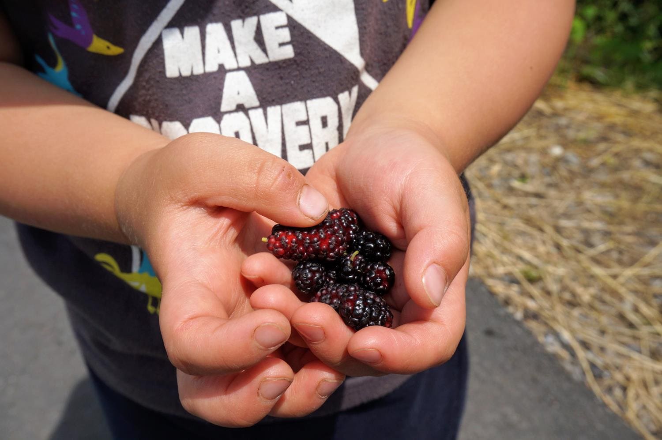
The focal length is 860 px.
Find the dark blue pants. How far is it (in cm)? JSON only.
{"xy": [361, 422], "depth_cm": 48.1}
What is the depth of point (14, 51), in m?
0.45
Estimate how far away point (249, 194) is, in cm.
38.7
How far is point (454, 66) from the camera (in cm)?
46.2
